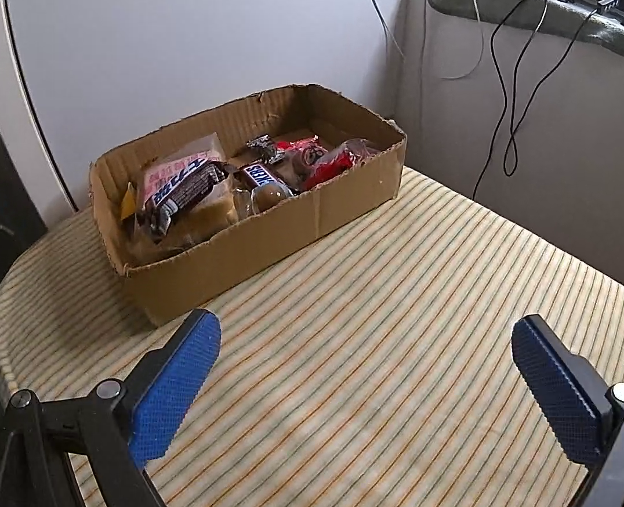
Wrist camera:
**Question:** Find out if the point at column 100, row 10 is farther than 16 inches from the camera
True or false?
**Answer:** False

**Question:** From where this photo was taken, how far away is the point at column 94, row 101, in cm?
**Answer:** ~29.4 centimetres

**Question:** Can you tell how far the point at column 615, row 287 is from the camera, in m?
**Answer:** ~0.237 metres

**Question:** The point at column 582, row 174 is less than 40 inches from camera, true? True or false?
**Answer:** True

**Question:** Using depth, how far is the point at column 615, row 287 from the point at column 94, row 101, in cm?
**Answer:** ~53.7 centimetres

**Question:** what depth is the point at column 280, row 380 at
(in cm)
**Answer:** ~21.9 centimetres

